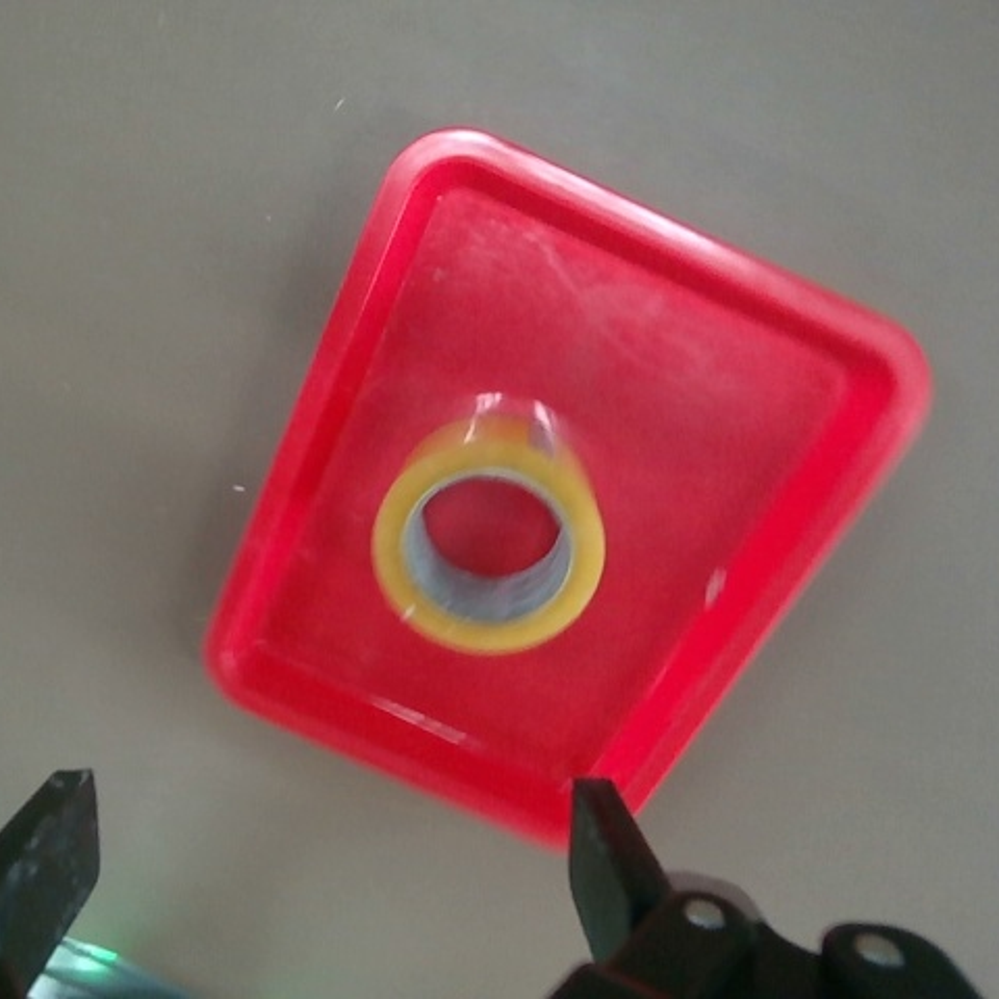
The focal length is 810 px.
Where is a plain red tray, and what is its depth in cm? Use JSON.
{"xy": [737, 404], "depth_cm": 39.3}
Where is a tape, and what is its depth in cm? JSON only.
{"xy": [483, 615], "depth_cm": 41.2}
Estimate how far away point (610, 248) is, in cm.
37.4
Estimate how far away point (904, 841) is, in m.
0.463
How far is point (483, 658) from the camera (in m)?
0.467
